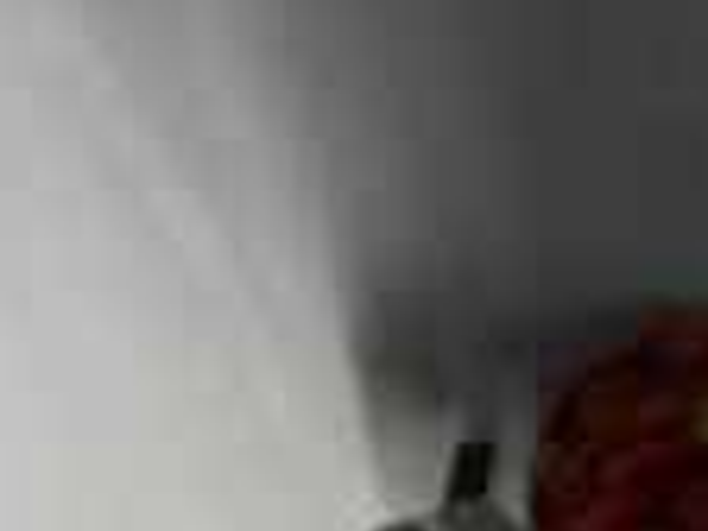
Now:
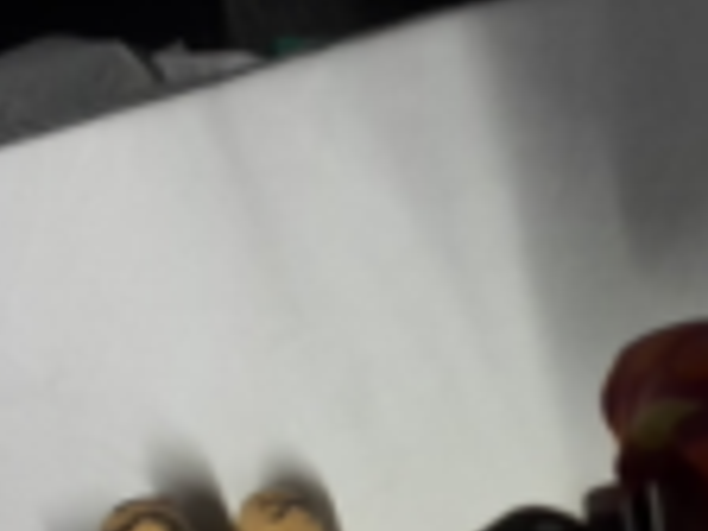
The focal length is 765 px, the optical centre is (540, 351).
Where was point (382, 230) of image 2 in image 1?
[23, 252]
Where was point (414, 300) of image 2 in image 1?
[82, 363]
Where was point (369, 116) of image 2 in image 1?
out of view
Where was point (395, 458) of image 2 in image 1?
out of view
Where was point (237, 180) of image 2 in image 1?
out of view
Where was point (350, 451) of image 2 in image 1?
out of view
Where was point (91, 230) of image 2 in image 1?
out of view
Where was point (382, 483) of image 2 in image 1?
out of view
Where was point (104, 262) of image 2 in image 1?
out of view
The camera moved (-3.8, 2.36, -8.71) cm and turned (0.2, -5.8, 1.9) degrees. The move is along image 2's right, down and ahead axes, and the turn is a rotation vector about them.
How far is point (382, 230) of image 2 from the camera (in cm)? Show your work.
In image 1: (23, 252)
Lens distortion: small
Without the rotation = (23, 252) rotated by (-0.2, 5.8, -1.9) degrees = (126, 275)
Parallax in x = 126 - 382 = -256 px
Pixels from centre = 126 - 540 = -414 px
Depth = (focal length × move right - pixels from centre × move ahead) / parallax = (765 × (-3.8) - (-414) × (-8.71)) / (-256) = (-2907 - 3605.94) / (-256) = -6512.94 / (-256) = 25.4 cm
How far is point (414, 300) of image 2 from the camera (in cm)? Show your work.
In image 1: (82, 363)
Lens distortion: small
Without the rotation = (82, 363) rotated by (-0.2, 5.8, -1.9) degrees = (182, 378)
Parallax in x = 182 - 414 = -232 px
Pixels from centre = 182 - 540 = -358 px
Depth = (focal length × move right - pixels from centre × move ahead) / parallax = (765 × (-3.8) - (-358) × (-8.71)) / (-232) = (-2907 - 3118.18) / (-232) = -6025.18 / (-232) = 26.0 cm
